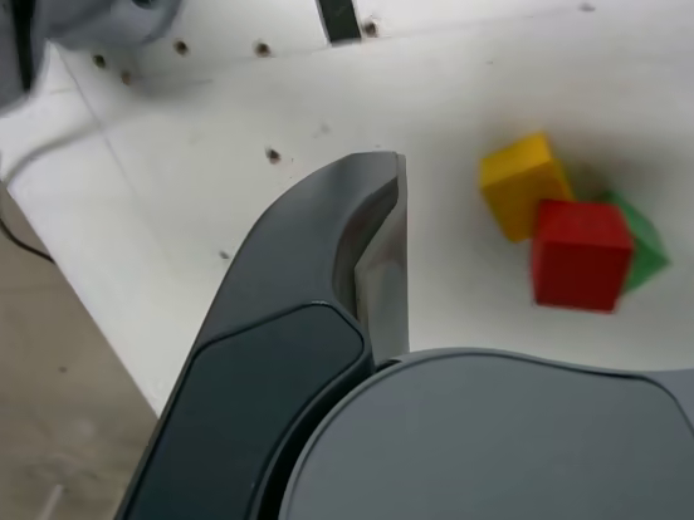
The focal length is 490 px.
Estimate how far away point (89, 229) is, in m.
0.379
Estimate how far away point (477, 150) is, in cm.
28.4
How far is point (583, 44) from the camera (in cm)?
24.3
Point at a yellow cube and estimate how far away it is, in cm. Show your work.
Position in the image: (522, 175)
Edge pixels: (490, 206), (561, 168)
Apparent size = sqrt((561 - 490)^2 + (206 - 168)^2) = 81 px
Actual size ≈ 4.2 cm
Distance = focal length * actual size / apparent size = 490 * 4.2 / 81 = 25.4 cm
